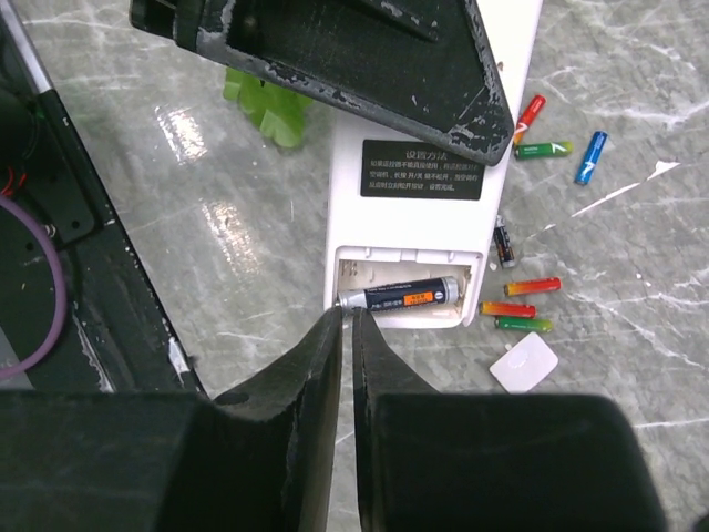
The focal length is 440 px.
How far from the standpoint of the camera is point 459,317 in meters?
0.158

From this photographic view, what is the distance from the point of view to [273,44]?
98mm

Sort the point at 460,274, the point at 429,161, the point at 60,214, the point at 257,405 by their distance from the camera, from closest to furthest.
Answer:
the point at 257,405 < the point at 429,161 < the point at 460,274 < the point at 60,214

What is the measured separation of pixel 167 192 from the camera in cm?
34.9

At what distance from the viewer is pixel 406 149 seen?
0.407 ft

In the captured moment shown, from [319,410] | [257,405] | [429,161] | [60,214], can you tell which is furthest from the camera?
[60,214]

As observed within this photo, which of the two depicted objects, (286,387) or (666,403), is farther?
(666,403)

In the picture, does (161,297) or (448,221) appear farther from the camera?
(161,297)

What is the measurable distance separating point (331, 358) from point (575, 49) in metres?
0.355

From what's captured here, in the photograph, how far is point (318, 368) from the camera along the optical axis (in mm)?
95

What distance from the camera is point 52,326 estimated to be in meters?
0.335

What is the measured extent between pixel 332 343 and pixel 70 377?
0.328 m

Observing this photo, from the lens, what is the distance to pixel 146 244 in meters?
0.350

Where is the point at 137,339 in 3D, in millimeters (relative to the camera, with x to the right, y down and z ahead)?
(-181, 61, 350)

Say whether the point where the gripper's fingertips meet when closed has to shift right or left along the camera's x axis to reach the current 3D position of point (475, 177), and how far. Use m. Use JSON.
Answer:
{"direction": "right", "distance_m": 0.039}

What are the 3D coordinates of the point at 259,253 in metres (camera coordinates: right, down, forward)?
(-0.083, -0.008, 0.351)

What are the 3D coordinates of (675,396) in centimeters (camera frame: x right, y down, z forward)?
(26.0, 11.0, 35.9)

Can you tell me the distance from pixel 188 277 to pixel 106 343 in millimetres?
85

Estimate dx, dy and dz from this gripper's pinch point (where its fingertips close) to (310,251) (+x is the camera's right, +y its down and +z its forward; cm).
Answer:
(-3.6, -2.9, 20.2)

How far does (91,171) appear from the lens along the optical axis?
0.346m

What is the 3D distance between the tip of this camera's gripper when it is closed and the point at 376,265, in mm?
21

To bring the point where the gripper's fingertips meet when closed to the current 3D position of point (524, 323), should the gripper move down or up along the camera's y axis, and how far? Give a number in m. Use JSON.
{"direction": "down", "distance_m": 0.029}

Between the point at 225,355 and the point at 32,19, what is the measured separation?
1.012 ft

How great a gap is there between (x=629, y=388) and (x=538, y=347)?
8.7cm

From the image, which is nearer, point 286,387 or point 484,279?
point 286,387

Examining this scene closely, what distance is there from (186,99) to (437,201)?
0.960 ft

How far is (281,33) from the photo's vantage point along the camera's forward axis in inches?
3.89
